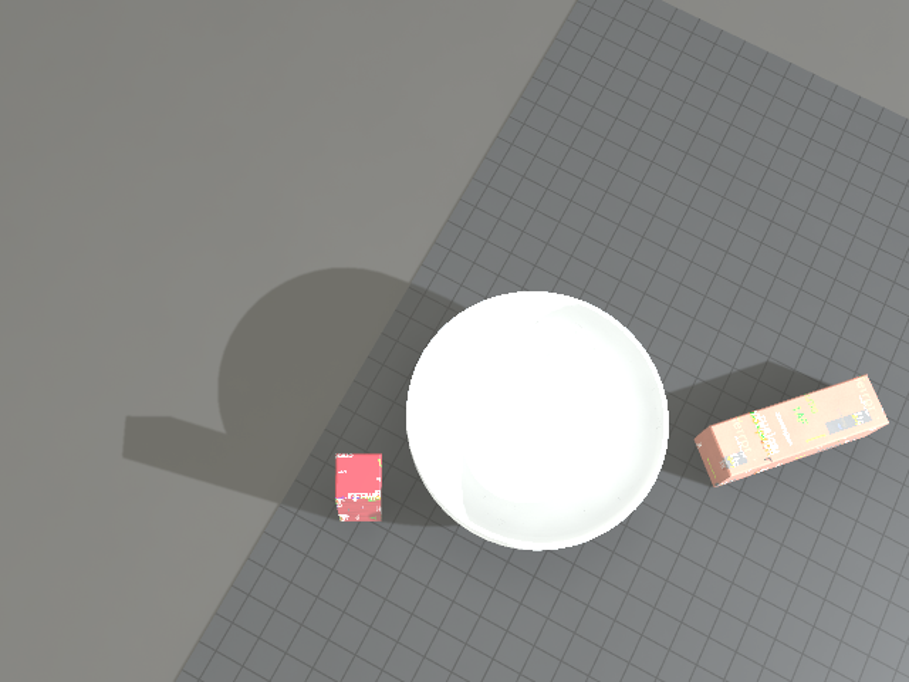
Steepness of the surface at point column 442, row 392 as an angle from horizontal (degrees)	52°
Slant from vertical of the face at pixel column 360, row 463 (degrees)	90°
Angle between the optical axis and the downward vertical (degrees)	19°
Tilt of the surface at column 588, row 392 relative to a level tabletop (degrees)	43°
